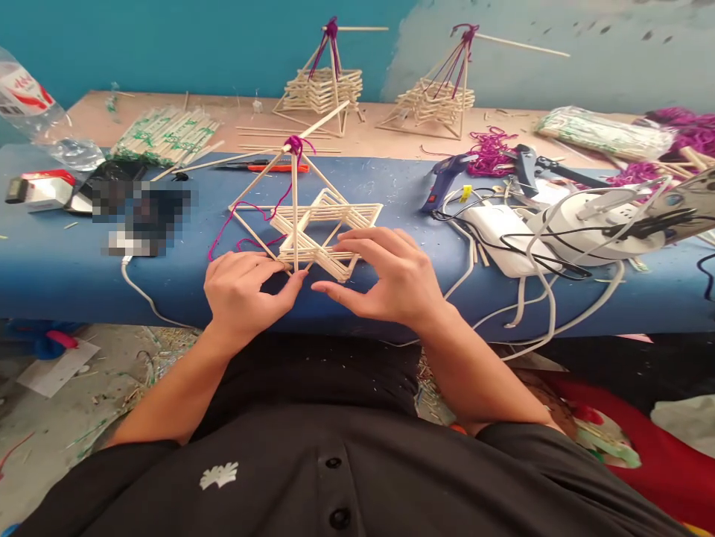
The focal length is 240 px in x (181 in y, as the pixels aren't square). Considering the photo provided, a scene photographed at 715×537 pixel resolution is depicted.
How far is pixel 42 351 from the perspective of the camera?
0.815 meters

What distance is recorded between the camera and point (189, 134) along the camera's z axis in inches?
15.79

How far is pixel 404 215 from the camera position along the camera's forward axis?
41.1cm

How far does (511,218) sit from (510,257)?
0.308 feet

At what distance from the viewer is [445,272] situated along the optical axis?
366mm

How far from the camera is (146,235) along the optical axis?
0.287m

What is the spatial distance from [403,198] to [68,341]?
4.639 ft

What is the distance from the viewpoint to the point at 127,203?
11.64 inches

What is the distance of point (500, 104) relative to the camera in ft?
2.297

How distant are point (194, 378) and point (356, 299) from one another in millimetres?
230

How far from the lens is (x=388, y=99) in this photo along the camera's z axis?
2.144ft

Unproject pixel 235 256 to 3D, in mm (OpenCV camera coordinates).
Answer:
(-143, -19, 257)

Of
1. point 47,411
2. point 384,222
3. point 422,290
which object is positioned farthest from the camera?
point 47,411

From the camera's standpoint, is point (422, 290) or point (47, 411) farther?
point (47, 411)

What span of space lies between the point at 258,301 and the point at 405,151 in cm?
49.6

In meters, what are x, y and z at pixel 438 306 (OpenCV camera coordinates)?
(0.078, 0.052, 0.268)

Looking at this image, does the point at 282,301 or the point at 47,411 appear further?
the point at 47,411

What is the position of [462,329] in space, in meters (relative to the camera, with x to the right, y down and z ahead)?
(0.107, 0.087, 0.289)

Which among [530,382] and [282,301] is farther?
[530,382]

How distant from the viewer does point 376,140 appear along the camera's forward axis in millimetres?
524

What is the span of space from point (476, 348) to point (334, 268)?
191 millimetres

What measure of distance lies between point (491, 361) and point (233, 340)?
0.948ft

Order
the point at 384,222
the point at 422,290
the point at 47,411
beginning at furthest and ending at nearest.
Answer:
the point at 47,411 > the point at 384,222 > the point at 422,290
